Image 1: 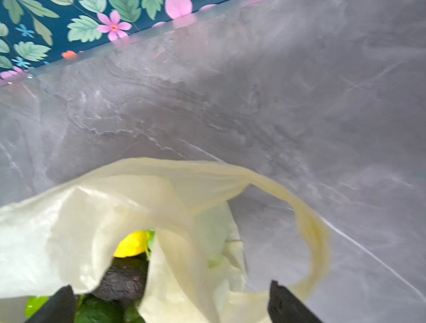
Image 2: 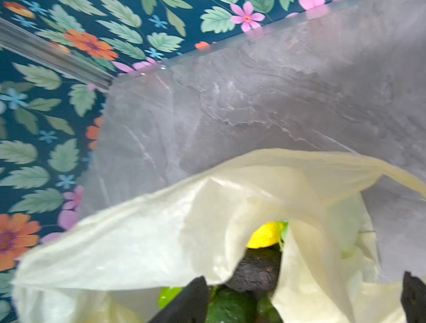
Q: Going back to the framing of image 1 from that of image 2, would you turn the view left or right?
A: right
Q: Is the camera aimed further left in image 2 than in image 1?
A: yes
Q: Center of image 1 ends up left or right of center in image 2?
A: right
